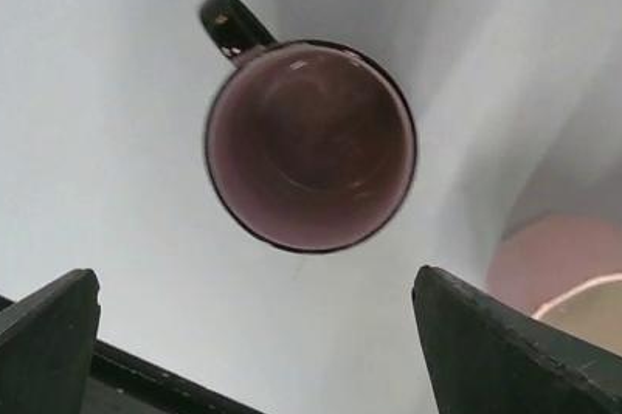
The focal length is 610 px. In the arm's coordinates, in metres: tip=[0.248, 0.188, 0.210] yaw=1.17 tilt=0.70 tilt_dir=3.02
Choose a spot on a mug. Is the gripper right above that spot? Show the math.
Mug: pixel (309, 127)
Where the gripper would land: (338, 166)
Offset right in the image ≈ -0.016 m
Offset up in the image ≈ 0.020 m
Image right, in the arm's axes = (cos(yaw), sin(yaw)) = (cos(1.17), sin(1.17)) = (0.390, 0.921)
Image up, in the arm's axes = (-sin(yaw), cos(yaw)) = (-0.921, 0.390)
Move = offset right × image right + offset up × image up = -0.016 × (0.390, 0.921) + 0.020 × (-0.921, 0.390) = (-0.025, -0.007) m
New position = tip + move = (0.248, 0.188) + (-0.025, -0.007) = (0.223, 0.181) m
Length of the move = √((-0.025)² + (-0.007)²) = 0.026 m
Lined up (within 0.02 m)? 0.026 ≥ 0.02, so no
